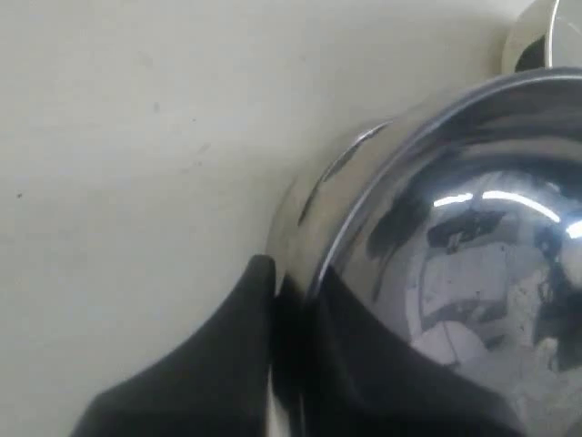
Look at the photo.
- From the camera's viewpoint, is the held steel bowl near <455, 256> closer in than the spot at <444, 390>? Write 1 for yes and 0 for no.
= 0
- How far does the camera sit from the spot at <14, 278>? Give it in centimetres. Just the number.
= 17.8
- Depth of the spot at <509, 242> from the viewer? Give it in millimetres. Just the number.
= 166
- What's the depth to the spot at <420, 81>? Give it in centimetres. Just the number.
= 25.9
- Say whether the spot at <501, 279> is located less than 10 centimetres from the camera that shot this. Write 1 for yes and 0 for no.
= 0
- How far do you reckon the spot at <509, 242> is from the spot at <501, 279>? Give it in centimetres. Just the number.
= 1.4
